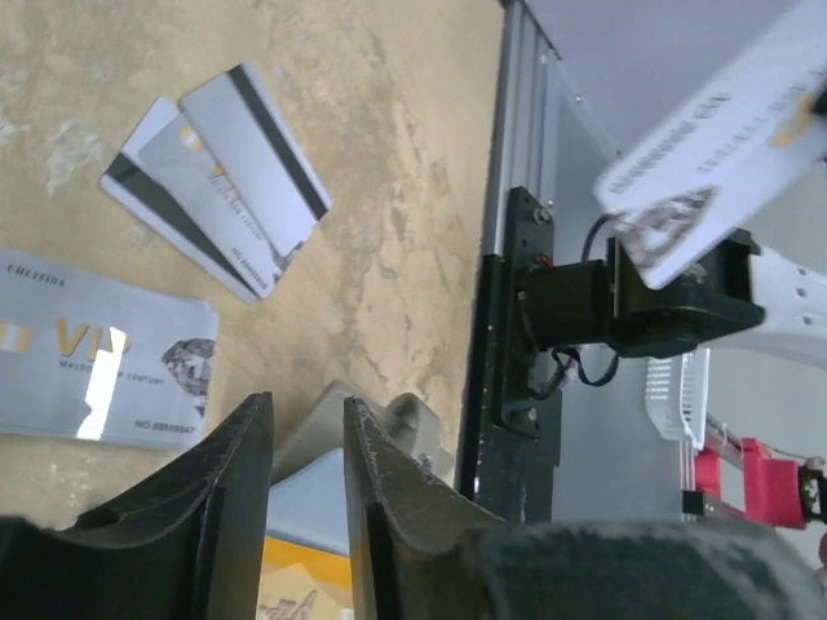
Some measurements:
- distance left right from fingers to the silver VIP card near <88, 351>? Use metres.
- 0.077 m to the left
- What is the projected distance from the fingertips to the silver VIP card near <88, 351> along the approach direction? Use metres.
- 0.037 m
